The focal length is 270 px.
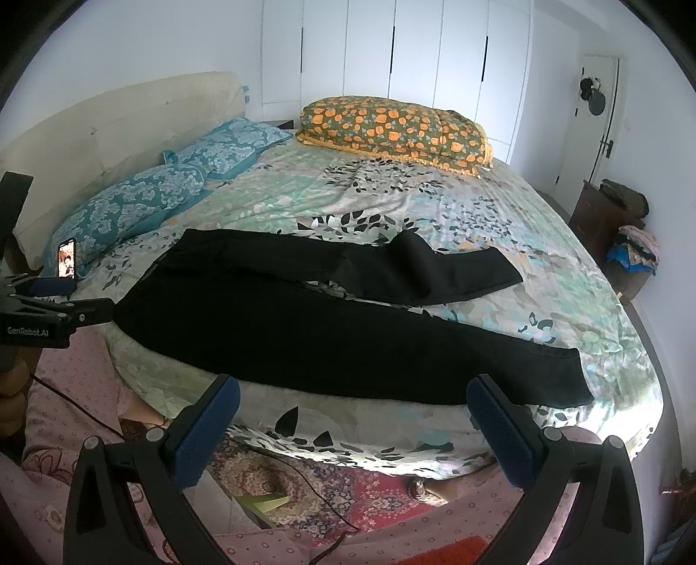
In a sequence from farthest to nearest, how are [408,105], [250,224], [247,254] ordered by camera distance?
[408,105] > [250,224] > [247,254]

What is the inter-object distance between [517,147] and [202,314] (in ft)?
10.380

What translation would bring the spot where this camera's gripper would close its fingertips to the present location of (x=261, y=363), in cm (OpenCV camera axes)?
(-13.1, 5.6, 23.8)

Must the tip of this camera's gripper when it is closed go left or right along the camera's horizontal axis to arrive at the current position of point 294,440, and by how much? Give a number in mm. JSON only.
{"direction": "left", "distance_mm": 80}

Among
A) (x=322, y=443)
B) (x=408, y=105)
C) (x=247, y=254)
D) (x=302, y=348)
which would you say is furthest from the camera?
(x=408, y=105)

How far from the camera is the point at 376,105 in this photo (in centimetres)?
103.6

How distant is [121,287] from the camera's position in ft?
1.576

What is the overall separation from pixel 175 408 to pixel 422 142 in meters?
1.290

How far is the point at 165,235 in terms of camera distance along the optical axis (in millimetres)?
648

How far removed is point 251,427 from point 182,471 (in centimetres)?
30.7

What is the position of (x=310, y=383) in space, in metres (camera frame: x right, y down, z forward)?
(-0.056, 0.116, 0.352)

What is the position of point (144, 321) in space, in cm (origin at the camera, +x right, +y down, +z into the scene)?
(-39.6, 4.2, 39.9)

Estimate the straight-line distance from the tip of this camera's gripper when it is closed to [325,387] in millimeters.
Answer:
239

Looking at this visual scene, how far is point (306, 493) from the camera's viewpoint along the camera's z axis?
57.8 cm

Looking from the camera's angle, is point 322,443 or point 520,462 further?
point 322,443

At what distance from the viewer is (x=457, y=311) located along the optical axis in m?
0.472

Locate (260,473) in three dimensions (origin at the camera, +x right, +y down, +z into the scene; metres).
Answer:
(-0.255, 0.487, 0.605)

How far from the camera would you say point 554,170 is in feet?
7.174

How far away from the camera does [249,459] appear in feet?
2.065

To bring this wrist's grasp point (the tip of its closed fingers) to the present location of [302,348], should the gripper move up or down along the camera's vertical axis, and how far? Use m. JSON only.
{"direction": "down", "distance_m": 0.037}

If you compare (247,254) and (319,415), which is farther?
(247,254)

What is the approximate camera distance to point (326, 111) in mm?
1034

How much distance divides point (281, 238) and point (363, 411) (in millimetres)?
440

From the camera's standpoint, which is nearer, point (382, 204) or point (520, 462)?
point (520, 462)

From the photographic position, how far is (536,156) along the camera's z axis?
2.149 meters

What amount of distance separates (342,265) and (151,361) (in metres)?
0.402

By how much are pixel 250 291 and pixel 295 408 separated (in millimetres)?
233
